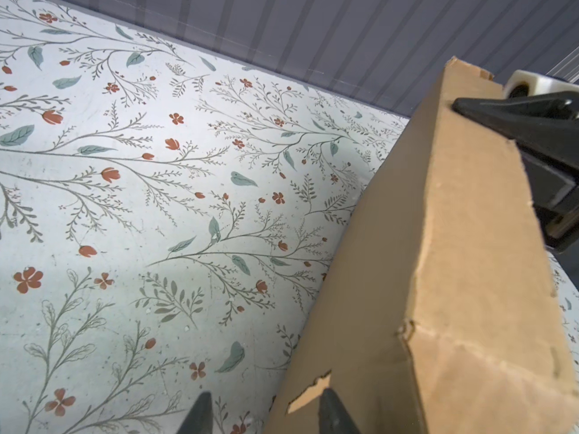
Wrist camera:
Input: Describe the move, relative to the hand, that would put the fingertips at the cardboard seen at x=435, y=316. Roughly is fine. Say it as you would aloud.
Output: Right five centimetres, then up three centimetres, then forward zero centimetres.
